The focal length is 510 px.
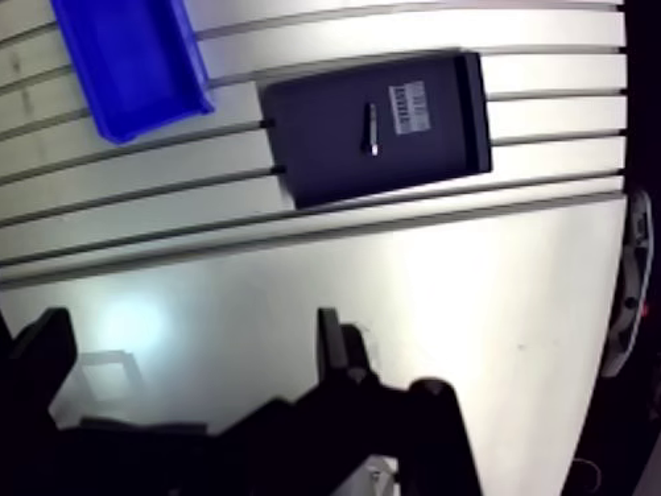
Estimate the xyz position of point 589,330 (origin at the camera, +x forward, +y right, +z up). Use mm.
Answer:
(627, 360, -110)

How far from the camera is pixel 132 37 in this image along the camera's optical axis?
1.439ft

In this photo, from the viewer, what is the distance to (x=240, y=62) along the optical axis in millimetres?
464

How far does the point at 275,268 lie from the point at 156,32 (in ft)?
0.915

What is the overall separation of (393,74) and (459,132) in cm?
9.2

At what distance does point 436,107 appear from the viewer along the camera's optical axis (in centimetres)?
49.4

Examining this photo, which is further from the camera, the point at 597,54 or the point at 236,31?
the point at 597,54

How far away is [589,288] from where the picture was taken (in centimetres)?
59.8

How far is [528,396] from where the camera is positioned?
666 mm

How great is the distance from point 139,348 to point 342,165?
0.325 metres

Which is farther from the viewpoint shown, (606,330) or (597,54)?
(606,330)

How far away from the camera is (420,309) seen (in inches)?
23.10

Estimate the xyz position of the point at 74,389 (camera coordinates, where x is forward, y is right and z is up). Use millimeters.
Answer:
(592, -338, -189)

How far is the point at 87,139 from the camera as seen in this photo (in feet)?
1.563

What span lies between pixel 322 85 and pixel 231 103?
92mm

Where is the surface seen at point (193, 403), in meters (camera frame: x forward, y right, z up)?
(0.616, -0.175, -0.201)

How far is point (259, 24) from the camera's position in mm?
458

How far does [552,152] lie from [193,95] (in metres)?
0.393

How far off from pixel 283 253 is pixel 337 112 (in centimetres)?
16.1

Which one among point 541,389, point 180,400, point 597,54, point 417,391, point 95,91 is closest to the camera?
point 417,391

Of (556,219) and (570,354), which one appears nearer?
(556,219)

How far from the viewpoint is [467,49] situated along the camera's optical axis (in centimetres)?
48.0

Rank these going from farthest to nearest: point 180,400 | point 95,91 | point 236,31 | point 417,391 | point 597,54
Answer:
1. point 180,400
2. point 597,54
3. point 236,31
4. point 95,91
5. point 417,391
